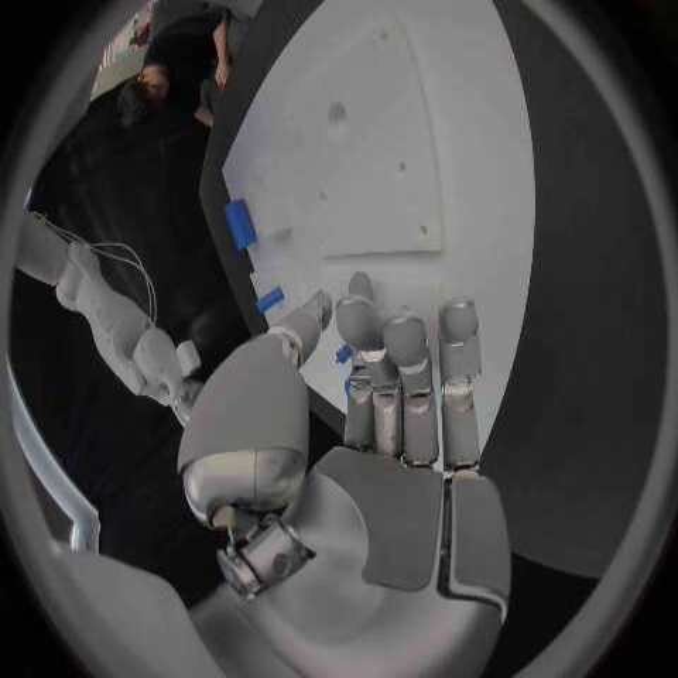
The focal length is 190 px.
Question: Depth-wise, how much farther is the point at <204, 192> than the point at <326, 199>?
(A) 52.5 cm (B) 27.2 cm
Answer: (B) 27.2 cm

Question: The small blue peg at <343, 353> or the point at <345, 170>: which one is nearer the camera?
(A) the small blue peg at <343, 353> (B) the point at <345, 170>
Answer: (B) the point at <345, 170>

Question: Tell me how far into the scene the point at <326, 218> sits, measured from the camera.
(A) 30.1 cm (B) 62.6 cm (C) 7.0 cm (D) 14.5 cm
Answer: (D) 14.5 cm

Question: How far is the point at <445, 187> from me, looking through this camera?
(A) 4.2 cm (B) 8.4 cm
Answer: (B) 8.4 cm

